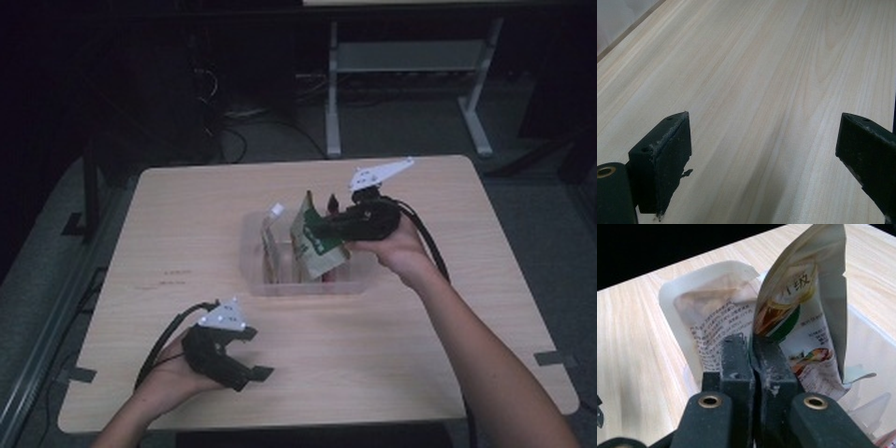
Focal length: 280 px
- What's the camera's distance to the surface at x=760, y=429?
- The distance between the lens and the surface at x=760, y=429 is 79 millimetres.
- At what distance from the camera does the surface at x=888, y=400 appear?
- In camera coordinates, the surface at x=888, y=400 has a depth of 217 millimetres.
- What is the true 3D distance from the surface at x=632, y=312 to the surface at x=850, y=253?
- The distance of the surface at x=632, y=312 from the surface at x=850, y=253 is about 350 millimetres.
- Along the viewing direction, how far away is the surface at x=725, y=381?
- Seen from the camera, the surface at x=725, y=381 lies at a depth of 75 millimetres.
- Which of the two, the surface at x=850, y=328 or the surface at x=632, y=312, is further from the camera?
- Given the surface at x=850, y=328 and the surface at x=632, y=312, the farther one from the lens is the surface at x=632, y=312.
